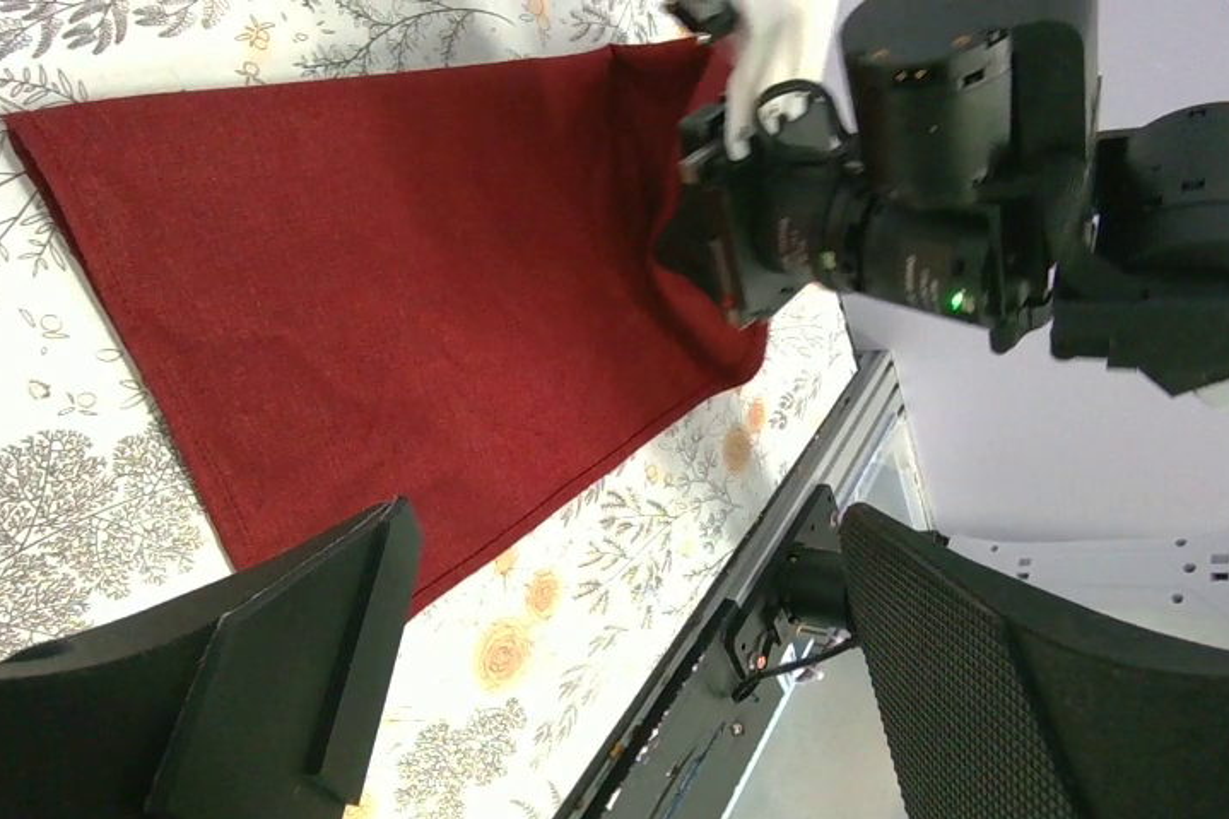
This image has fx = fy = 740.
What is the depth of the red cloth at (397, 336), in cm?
35.7
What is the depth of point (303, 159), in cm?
32.0
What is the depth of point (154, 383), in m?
0.28
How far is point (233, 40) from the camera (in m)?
0.30
